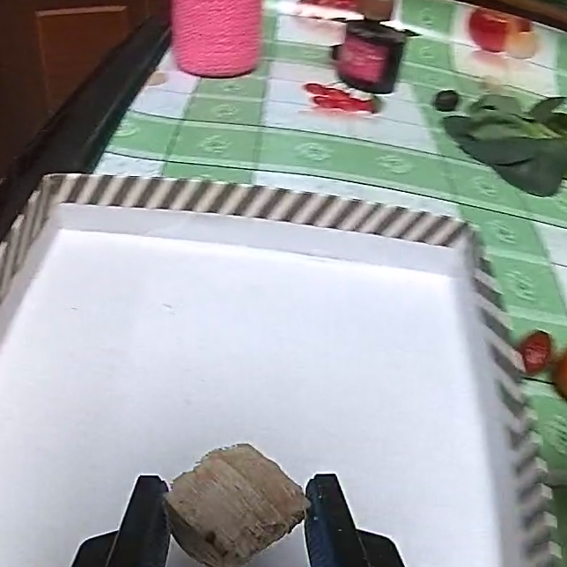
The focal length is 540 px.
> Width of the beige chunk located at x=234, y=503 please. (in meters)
0.027 meters wide.
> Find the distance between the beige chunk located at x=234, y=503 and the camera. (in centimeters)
I'd estimate 10.6 centimeters.
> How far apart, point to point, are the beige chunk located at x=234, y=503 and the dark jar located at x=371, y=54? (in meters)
Somewhere around 0.425 meters.
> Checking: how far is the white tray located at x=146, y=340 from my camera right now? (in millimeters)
I'd estimate 239 millimeters.
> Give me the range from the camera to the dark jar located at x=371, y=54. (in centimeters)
40.1 centimeters from the camera.
